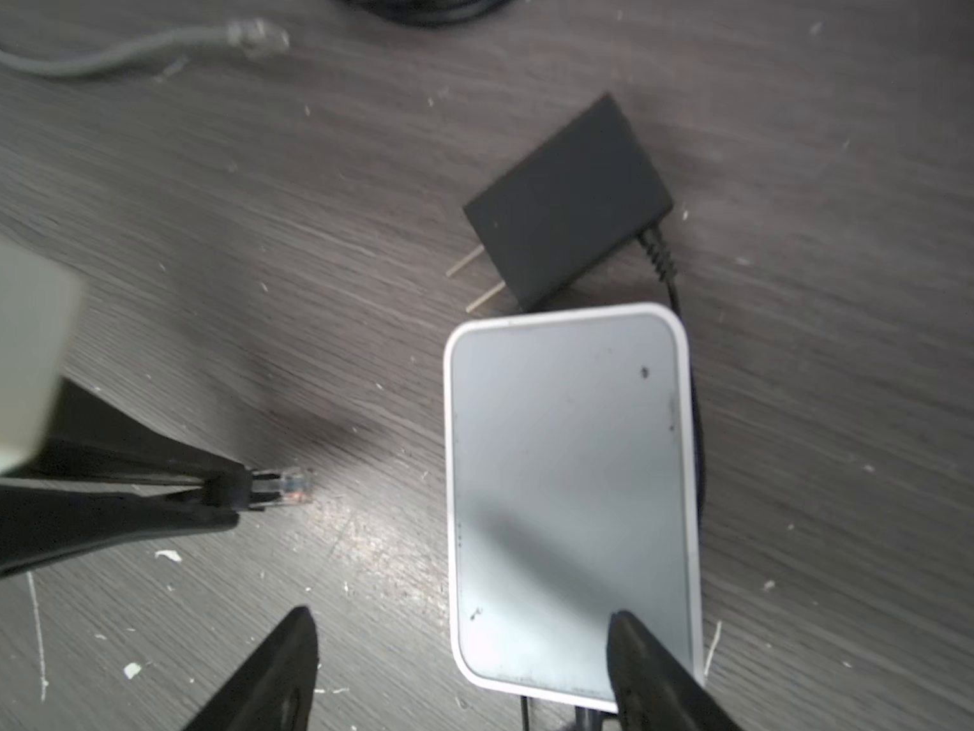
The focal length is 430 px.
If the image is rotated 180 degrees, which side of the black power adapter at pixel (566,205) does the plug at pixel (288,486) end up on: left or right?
right
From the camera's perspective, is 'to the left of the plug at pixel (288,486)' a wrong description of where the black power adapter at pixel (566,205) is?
yes
